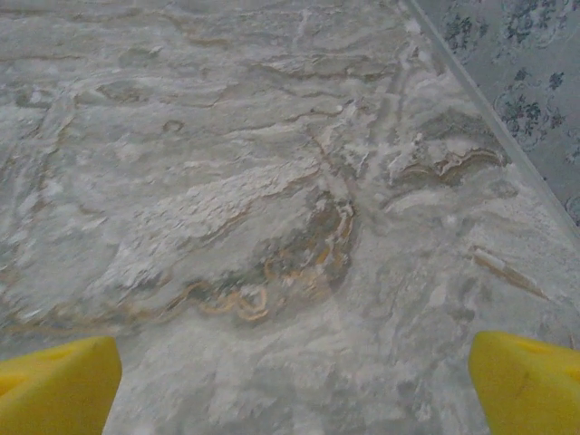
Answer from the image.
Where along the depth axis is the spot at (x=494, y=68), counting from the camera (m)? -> It's roughly 0.334 m from the lens.
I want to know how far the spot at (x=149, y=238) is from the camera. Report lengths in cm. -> Its depth is about 21.6 cm.
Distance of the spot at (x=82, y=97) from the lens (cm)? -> I'd estimate 25.9 cm.
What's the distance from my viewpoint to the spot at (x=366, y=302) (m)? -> Depth: 0.207 m.
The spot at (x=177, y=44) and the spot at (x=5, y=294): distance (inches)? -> It comes to 8.6 in.
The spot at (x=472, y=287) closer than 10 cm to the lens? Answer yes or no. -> no
